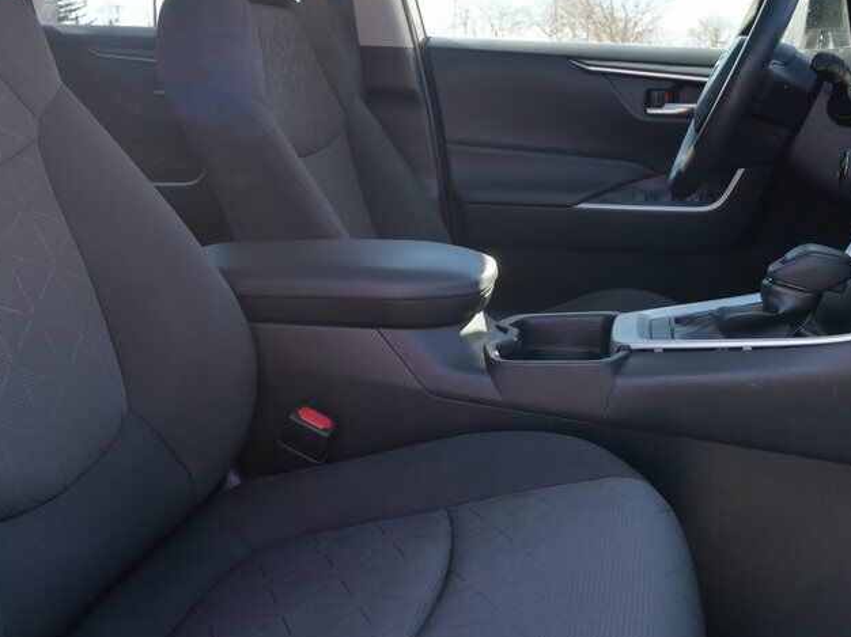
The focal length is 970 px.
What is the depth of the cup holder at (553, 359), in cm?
102.7
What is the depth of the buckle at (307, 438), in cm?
96.2
